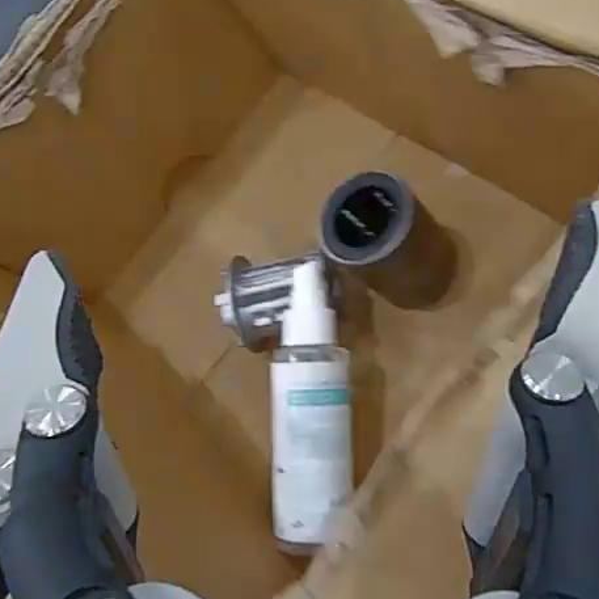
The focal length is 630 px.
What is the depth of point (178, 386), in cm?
39.3
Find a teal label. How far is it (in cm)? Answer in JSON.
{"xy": [308, 433], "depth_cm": 30.3}
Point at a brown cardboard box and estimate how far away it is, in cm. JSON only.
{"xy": [391, 72], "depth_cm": 31.1}
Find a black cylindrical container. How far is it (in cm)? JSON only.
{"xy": [391, 239], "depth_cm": 29.4}
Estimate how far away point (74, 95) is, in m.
0.353
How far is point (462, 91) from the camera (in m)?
0.272
